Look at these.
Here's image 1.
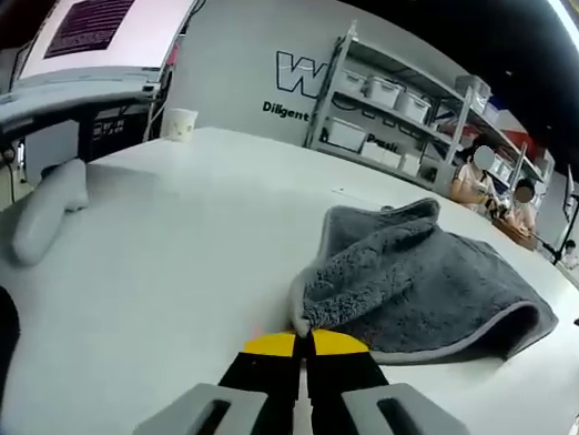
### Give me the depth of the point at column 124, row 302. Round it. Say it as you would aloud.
twelve centimetres

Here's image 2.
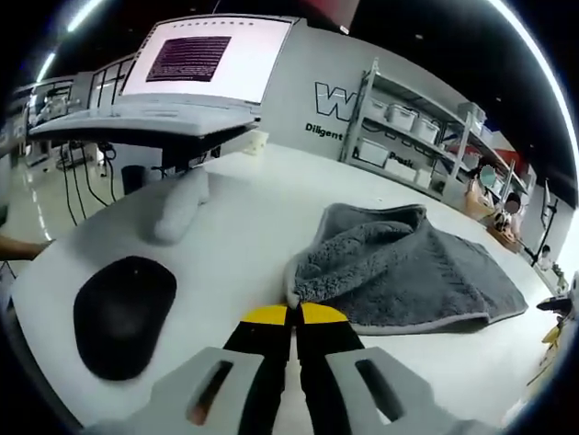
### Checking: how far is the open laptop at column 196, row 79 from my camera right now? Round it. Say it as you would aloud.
twenty-six centimetres

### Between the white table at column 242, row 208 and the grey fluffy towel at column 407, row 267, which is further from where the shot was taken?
the white table

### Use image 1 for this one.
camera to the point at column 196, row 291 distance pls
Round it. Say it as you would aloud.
fifteen centimetres

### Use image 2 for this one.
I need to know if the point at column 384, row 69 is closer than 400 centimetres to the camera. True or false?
true

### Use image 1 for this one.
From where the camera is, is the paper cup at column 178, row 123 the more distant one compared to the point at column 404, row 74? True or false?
false

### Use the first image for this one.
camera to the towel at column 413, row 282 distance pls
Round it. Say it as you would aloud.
seventeen centimetres

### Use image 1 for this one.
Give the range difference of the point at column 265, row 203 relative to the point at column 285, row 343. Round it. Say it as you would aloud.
twenty-three centimetres

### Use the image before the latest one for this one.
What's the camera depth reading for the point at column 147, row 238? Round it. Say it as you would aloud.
eighteen centimetres

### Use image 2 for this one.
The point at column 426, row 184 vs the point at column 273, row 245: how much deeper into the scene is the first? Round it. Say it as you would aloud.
two hundred three centimetres

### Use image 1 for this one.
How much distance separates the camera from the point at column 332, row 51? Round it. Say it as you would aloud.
two hundred twenty centimetres

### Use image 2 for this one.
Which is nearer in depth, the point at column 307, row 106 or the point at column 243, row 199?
the point at column 243, row 199

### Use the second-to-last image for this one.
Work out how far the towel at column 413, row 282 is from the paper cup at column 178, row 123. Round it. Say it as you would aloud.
sixty-one centimetres

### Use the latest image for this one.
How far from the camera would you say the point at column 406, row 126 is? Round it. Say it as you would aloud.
one hundred seventy-eight centimetres

